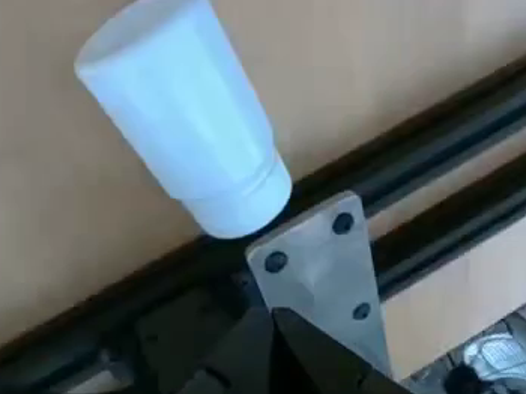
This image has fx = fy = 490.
### How wide is the white cylinder at (x=160, y=69) from the gripper's point of view? In centimeters, please.
3.8

### depth from camera for the white cylinder at (x=160, y=69)
In centimeters, please.
12.4

### Compute the real length of the white cylinder at (x=160, y=69). In centimeters, please.
7.8

